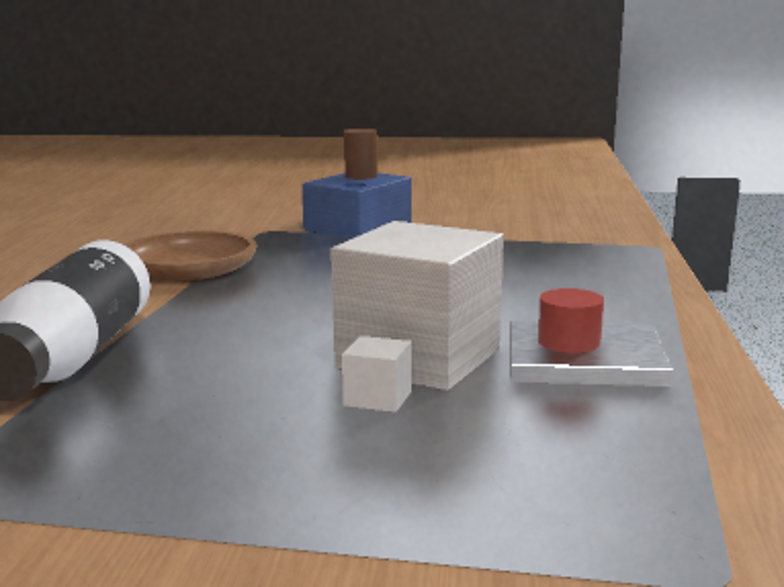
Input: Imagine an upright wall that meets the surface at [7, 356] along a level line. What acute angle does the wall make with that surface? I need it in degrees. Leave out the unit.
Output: 0
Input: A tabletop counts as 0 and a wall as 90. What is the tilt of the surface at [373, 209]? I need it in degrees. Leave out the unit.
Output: 90
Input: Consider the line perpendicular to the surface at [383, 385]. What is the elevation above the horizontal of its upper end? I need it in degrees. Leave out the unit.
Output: 0
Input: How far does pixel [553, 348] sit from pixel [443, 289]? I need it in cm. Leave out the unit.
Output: 6.9
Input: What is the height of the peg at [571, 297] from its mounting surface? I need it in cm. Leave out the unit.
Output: 2.2
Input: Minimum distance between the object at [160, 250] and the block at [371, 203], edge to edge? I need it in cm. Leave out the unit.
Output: 7.2
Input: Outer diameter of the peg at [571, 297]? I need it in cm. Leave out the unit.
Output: 2.9
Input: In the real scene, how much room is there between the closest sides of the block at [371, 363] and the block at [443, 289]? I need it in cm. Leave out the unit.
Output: 0.6
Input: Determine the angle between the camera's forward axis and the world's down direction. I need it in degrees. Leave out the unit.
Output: 73
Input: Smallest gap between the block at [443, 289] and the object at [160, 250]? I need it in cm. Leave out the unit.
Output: 13.6
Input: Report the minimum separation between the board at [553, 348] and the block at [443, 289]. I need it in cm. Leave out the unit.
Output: 0.5
